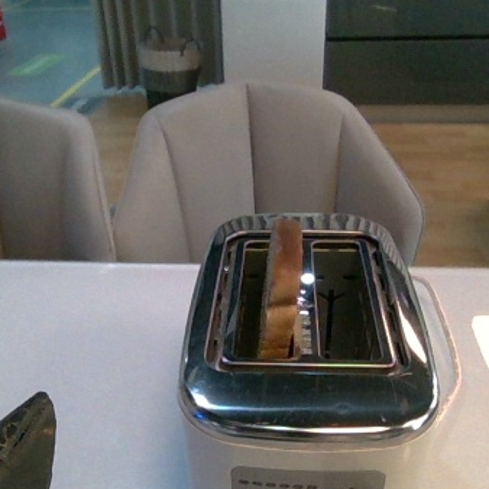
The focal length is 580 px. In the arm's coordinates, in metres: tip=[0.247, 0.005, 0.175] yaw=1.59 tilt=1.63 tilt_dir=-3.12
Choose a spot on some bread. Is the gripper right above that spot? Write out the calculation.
Bread: at (279, 333)
Spot straight below the gripper: below the image
Gap right in the image: about 0.010 m
Gap up in the image: about 0.229 m
Image right, in the arm's axes = (cos(yaw), sin(yaw)) = (cos(1.59), sin(1.59)) = (-0.019, 1.000)
Image up, in the arm's axes = (-sin(yaw), cos(yaw)) = (-1.000, -0.019)
Move = gap right * image right + gap up * image up = 0.010 * (-0.019, 1.000) + 0.229 * (-1.000, -0.019) = (-0.229, 0.006) m
Target = tip + move = (0.247, 0.005) + (-0.229, 0.006) = (0.018, 0.011) m
Length of the move = sqrt((-0.229)^2 + 0.006^2) = 0.229 m
Lined up (within 0.02 m)? 0.229 >= 0.02, so no
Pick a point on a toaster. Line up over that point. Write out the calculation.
Toaster: at (308, 441)
Spot straight below the gripper: below the image
Gap right in the image: about 0.022 m
Gap up in the image: about 0.151 m
Image right, in the arm's axes = (cos(yaw), sin(yaw)) = (cos(1.59), sin(1.59)) = (-0.019, 1.000)
Image up, in the arm's axes = (-sin(yaw), cos(yaw)) = (-1.000, -0.019)
Move = gap right * image right + gap up * image up = 0.022 * (-0.019, 1.000) + 0.151 * (-1.000, -0.019) = (-0.151, 0.019) m
Target = tip + move = (0.247, 0.005) + (-0.151, 0.019) = (0.096, 0.024) m
Length of the move = sqrt((-0.151)^2 + 0.019^2) = 0.152 m
Already lined up (within 0.02 m)? 0.152 >= 0.02, so no
